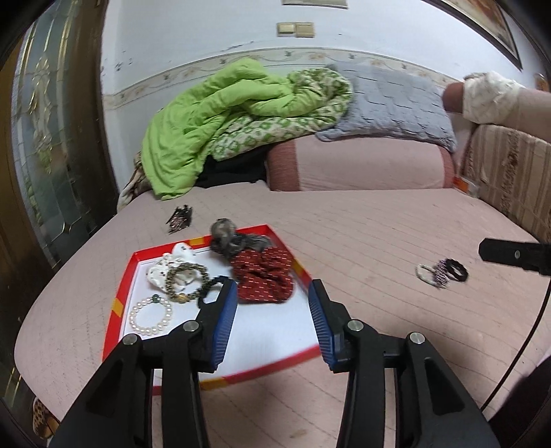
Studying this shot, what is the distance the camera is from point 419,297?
242 mm

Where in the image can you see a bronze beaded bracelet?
(187, 281)

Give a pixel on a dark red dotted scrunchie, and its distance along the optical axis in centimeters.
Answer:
(263, 274), 26.7 centimeters

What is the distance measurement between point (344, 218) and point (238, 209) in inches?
10.55

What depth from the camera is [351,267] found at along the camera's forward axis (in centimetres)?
32.1

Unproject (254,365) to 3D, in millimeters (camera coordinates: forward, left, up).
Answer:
(181, 19, -135)

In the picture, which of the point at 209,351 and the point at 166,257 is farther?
the point at 166,257

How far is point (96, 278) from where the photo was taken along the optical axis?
0.989 ft

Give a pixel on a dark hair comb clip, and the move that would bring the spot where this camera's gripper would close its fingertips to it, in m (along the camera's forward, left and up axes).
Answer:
(180,218), offset (0.327, 0.216, 0.063)

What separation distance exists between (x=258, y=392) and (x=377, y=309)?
177mm

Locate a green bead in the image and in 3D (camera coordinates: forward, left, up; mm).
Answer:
[155,298], at (252, 165, -95)

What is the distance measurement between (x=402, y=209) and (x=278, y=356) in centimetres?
50.8

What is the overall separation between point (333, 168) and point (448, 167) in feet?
1.808

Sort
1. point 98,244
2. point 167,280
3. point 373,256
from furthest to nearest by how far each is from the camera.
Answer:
point 98,244 → point 373,256 → point 167,280

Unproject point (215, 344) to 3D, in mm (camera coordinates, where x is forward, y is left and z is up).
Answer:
(74, 23, -45)

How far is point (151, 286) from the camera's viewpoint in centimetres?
28.5

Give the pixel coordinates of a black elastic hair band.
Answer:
(210, 291)

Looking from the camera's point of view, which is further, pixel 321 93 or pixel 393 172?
pixel 393 172

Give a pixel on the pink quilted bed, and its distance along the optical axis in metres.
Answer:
(379,248), 0.361 metres

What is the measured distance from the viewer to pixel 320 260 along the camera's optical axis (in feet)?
1.132

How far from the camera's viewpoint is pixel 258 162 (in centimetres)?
72.9

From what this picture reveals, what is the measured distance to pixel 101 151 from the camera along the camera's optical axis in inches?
30.22

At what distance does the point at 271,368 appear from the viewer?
0.164 meters
